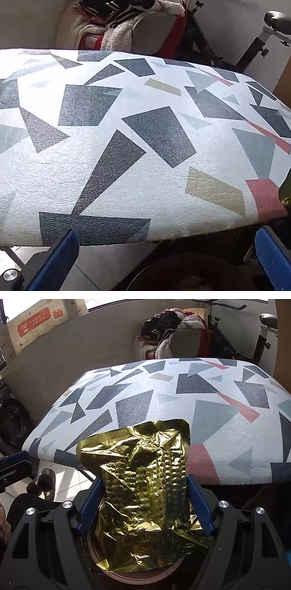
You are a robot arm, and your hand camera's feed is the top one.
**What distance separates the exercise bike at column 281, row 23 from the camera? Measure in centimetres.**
Looks like 85.4 centimetres.

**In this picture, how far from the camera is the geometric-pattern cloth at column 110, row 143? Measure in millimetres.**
I'd say 304 millimetres.

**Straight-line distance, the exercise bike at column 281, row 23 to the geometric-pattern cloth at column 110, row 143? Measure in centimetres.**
Approximately 112.9 centimetres.

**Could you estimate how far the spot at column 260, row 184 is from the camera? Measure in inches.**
I'd say 11.6 inches.

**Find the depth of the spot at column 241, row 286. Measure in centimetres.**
Close to 31.6 centimetres.

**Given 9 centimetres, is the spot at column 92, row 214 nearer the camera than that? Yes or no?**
no

